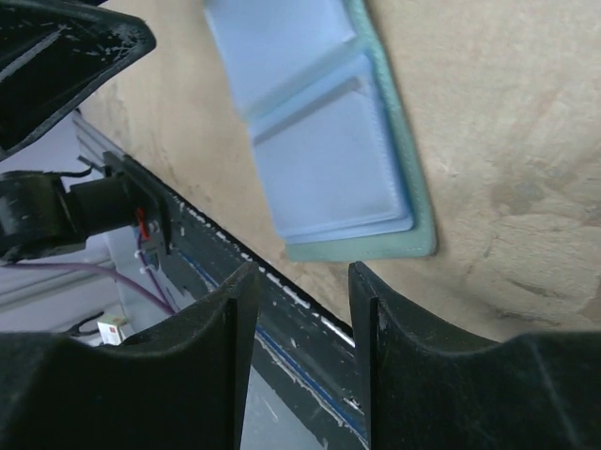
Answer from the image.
The camera is separated from the spot at (356, 266) by 13.5 centimeters.
The spot at (332, 406) sits 24.2 centimeters from the camera.
Measured from the camera, the spot at (130, 116) is 40.0 centimeters away.
The estimated depth of the spot at (424, 140) from the camera is 13.6 centimeters.
